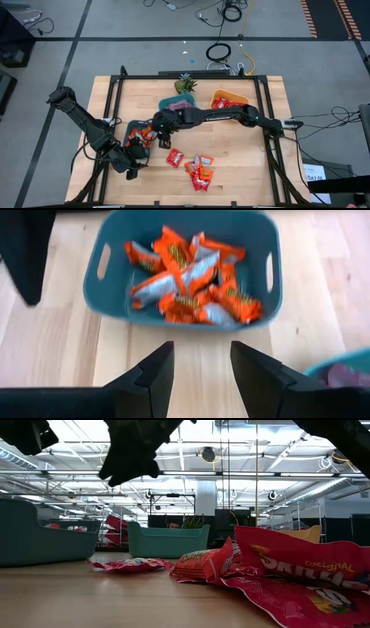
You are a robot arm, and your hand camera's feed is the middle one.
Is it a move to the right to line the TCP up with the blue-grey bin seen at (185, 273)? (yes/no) no
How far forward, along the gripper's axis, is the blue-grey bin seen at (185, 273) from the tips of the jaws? around 15.5cm
